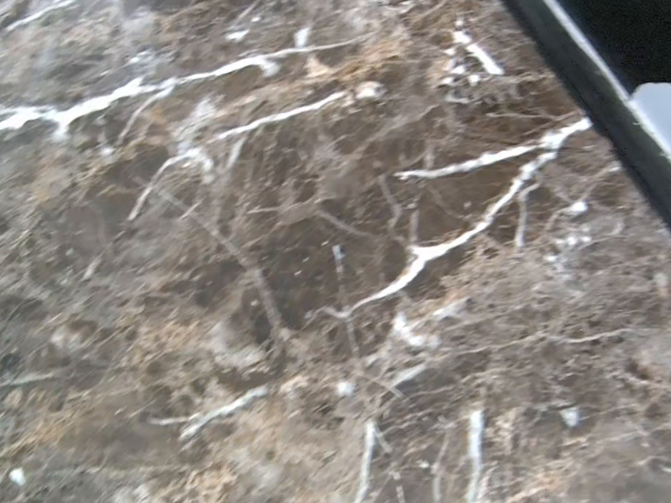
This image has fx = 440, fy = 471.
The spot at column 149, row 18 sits 11.6 inches from the camera.
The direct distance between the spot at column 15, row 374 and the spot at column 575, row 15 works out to 16.9 inches.
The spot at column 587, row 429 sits 8.5 inches from the camera.
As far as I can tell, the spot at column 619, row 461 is 8.4 inches from the camera.
